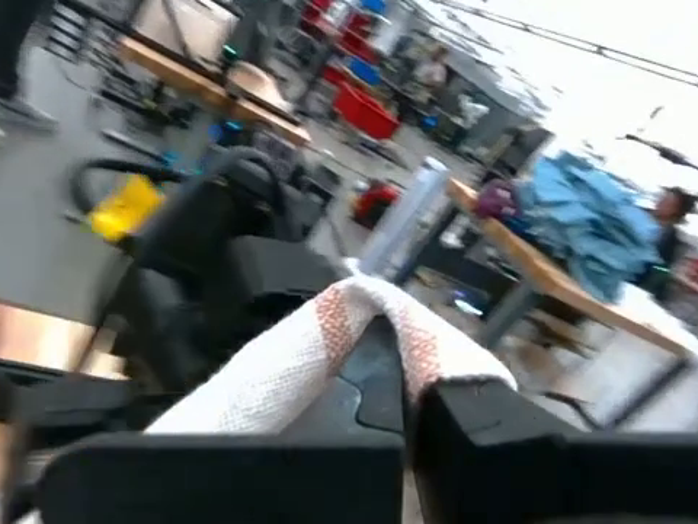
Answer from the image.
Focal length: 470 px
<question>Which is more close to camera, the spot at (559, 288) or the spot at (48, 153)? Tell me briefly.</question>
<answer>Going with the spot at (559, 288).</answer>
<question>What depth would a depth sensor at the camera report for the spot at (42, 80) (m)? Answer in a sentence.</question>
<answer>That's 2.87 m.</answer>
<question>How far back from the spot at (438, 462) is the spot at (205, 25) along the optical axis (m)? Tell me briefly.</question>
<answer>by 1.81 m</answer>
<question>How far from the camera would you say the spot at (557, 341) is (m)? Tell me briefly.</question>
<answer>2.48 m from the camera.</answer>
